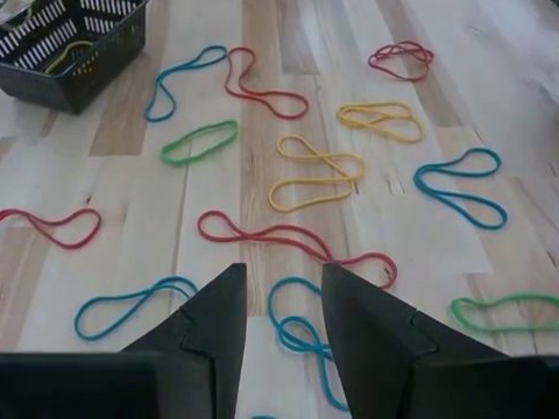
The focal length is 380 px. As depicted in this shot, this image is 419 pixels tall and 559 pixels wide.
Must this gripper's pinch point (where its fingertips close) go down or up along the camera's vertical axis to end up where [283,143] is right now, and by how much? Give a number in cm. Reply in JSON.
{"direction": "up", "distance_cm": 7.7}

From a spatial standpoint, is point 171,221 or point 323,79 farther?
point 323,79

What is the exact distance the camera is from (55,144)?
32.3cm

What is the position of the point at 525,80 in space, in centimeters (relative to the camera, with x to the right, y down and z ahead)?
(25.3, -13.3, 40.8)

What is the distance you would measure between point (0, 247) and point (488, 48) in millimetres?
522

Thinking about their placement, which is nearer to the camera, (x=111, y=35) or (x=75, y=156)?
(x=75, y=156)

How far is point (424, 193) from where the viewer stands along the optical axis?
309mm

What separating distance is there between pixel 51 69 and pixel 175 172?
0.692 ft

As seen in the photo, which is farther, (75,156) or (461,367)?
(75,156)

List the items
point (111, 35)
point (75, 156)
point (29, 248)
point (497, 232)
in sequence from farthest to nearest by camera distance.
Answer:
point (111, 35) → point (75, 156) → point (497, 232) → point (29, 248)

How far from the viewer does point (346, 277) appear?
9.6cm

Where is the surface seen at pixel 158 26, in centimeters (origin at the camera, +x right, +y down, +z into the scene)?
(-14.8, -22.5, 45.1)

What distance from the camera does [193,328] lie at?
0.066 meters

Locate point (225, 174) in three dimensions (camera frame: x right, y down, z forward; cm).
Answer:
(-4.6, -2.9, 31.2)

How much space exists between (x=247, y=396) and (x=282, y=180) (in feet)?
0.537

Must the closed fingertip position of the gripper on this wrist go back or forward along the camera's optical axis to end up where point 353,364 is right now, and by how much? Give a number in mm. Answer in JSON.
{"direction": "back", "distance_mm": 26}

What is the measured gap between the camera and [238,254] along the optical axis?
0.875 feet

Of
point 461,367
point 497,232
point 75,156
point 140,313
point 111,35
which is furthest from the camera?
point 111,35

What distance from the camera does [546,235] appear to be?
0.290m

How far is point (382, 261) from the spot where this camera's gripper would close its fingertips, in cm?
17.5

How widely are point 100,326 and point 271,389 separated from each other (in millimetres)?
113

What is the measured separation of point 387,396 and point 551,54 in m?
0.511

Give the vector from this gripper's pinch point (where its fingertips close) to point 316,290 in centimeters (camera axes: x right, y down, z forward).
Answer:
(2.2, 3.5, 14.4)

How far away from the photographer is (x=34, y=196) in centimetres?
28.8

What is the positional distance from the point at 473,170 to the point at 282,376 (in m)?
0.233

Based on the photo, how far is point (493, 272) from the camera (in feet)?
0.882

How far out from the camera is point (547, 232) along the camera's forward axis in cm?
29.2
